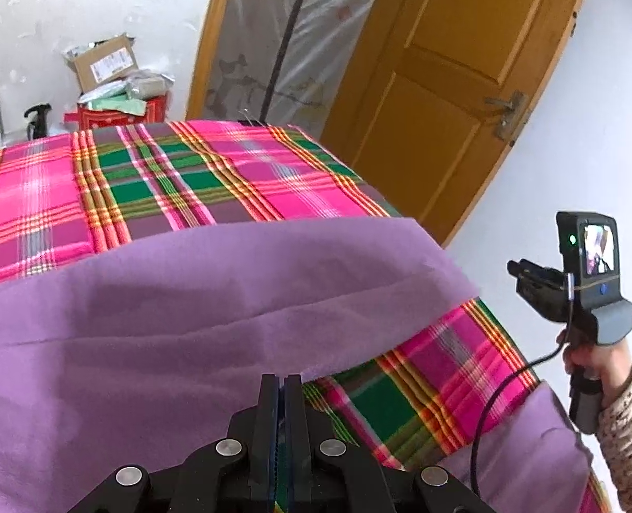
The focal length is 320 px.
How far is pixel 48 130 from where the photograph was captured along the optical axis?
0.818 metres

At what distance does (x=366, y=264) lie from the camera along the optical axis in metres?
0.279

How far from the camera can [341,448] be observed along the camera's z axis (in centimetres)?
6.9

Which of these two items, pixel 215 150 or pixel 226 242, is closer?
pixel 226 242

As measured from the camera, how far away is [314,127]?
179.5cm

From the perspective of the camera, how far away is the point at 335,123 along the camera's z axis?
1712mm

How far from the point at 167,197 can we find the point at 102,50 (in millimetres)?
914

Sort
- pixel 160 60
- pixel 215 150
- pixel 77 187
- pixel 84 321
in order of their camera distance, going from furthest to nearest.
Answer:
pixel 160 60
pixel 215 150
pixel 77 187
pixel 84 321

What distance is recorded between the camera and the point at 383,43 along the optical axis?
130.7 cm

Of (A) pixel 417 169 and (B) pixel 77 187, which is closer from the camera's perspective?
(B) pixel 77 187

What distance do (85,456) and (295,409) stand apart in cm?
10.4

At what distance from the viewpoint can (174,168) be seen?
31.5 centimetres

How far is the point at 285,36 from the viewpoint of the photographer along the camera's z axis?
4.331ft

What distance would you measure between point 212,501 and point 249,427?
0.034 m

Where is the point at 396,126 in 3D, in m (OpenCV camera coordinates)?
(0.358, -0.581, 1.314)

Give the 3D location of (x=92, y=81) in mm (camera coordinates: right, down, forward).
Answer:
(-670, -586, 722)

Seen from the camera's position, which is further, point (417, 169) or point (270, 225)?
point (417, 169)

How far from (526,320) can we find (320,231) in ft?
3.784

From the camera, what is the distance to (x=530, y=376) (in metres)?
0.268

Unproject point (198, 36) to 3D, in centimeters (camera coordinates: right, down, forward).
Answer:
(-39.6, -83.0, 92.8)

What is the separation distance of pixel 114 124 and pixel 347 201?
2.683ft

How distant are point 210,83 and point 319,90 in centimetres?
60.6

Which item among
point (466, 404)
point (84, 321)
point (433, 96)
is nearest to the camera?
point (84, 321)
